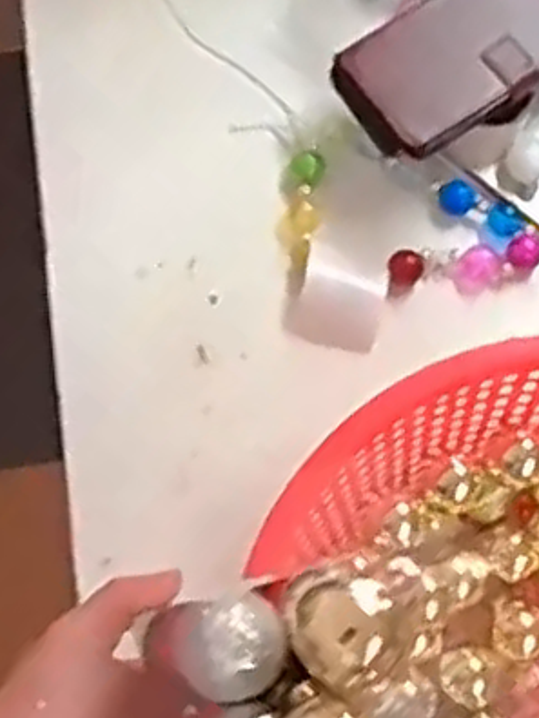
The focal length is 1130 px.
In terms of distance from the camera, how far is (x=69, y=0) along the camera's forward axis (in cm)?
80.7

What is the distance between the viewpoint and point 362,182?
2.541ft

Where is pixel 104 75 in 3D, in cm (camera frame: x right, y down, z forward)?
(-11.7, -20.0, 80.2)

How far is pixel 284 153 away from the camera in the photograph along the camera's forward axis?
0.78m

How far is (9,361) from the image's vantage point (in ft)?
4.92

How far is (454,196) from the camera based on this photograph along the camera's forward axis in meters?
0.77

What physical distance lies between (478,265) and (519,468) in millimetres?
169

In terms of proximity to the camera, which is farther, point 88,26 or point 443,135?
point 88,26

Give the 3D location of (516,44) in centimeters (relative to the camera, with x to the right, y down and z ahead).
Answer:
(15.7, -20.0, 73.8)

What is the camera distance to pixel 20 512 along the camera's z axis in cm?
147.9

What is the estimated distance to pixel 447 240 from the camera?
772 mm

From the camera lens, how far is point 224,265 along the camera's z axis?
76.3 centimetres

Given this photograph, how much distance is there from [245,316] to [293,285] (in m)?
0.04

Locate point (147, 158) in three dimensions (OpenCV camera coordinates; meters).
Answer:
(-0.085, -0.139, 0.789)

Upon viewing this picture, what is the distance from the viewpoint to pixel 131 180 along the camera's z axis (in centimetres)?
78.3

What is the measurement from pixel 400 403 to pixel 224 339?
0.19 meters

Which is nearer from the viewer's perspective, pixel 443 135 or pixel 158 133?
pixel 443 135

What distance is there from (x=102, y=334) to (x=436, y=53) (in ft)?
0.92

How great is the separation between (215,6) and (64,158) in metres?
0.16

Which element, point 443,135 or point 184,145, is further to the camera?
point 184,145

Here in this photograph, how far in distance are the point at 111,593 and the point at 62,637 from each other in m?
0.03
